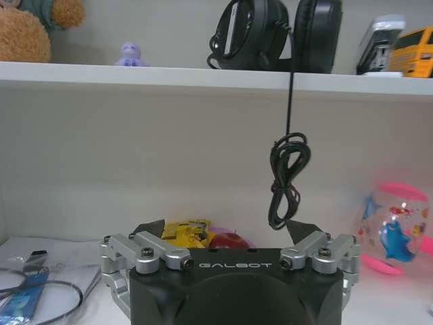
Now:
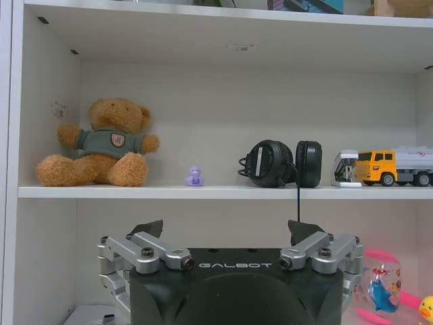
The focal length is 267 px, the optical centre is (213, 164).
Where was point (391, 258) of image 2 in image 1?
[417, 194]
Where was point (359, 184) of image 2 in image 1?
[397, 74]
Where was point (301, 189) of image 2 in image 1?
[297, 74]
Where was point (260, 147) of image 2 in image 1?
[235, 4]
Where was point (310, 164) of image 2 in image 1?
[319, 32]
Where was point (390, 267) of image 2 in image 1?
[415, 206]
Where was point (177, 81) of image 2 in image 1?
out of view
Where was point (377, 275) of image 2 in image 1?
[395, 216]
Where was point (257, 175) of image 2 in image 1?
[227, 52]
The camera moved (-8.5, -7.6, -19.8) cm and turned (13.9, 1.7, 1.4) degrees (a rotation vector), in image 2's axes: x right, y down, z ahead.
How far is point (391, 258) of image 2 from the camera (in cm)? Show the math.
Same point in image 1: (417, 194)
Lens distortion: small
Without the rotation = (417, 194) rotated by (-13.9, -1.7, -1.4) degrees = (417, 256)
Parallax in x = 417 - 391 = 26 px
Pixels from centre = 417 - 213 = 204 px
Depth = (focal length × move right - pixels from centre × move ahead) / parallax = (267 × (-8.5) - 204 × (-19.8)) / 26 = (-2269.5 - (-4039.2)) / 26 = 1769.7 / 26 = 68.1 cm
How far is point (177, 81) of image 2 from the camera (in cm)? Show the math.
Same point in image 1: out of view, so can't triangulate
Estimated depth ≈ 72.4 cm
